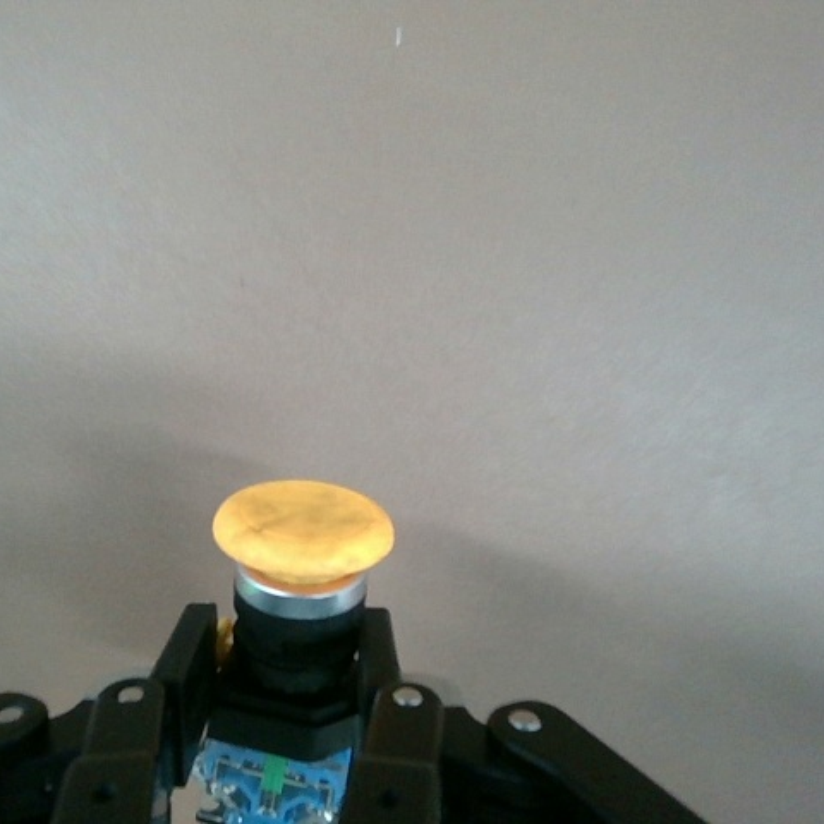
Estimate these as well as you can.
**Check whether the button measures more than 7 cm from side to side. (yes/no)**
No.

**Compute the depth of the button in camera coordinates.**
About 14.0 cm.

